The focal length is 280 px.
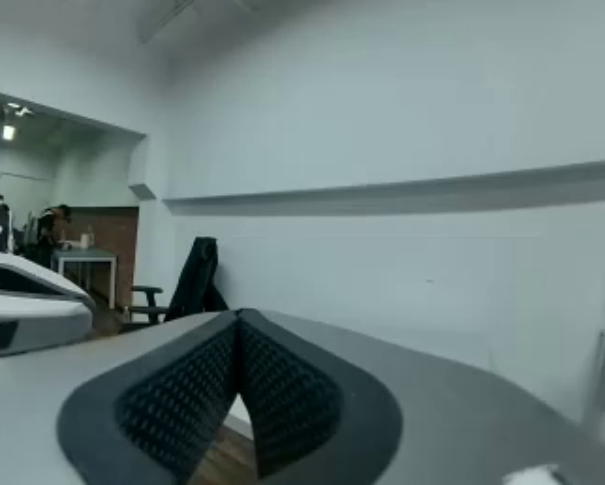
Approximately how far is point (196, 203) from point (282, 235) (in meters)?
1.03

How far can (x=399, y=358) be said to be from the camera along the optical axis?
8.5 cm

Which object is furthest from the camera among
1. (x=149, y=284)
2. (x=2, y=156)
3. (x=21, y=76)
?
(x=2, y=156)

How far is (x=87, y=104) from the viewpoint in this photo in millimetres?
1853

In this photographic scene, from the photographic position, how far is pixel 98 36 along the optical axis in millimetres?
1762

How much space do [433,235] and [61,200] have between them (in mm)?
6896

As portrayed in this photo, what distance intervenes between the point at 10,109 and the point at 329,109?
514.6cm

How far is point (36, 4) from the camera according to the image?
1170 mm

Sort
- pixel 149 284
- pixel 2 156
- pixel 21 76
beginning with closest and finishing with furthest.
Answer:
1. pixel 21 76
2. pixel 149 284
3. pixel 2 156

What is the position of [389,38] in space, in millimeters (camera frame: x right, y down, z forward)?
(562, -1129, 1364)

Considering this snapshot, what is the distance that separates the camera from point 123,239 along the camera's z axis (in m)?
3.34

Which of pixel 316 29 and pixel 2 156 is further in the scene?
pixel 2 156

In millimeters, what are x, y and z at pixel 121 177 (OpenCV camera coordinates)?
(-2433, -793, 3231)

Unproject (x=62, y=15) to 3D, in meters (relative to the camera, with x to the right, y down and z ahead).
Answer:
(-2.115, -1.961, 1.408)

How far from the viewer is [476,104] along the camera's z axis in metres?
1.19

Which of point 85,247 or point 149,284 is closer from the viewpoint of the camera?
point 149,284

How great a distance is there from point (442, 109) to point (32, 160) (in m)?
6.95

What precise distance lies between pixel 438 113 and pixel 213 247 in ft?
5.42

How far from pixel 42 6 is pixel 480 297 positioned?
12.588 feet

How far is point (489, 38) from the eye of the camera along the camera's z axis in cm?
110.4

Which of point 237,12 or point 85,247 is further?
point 85,247

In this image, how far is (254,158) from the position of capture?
1901 mm

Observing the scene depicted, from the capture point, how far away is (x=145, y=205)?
2685mm
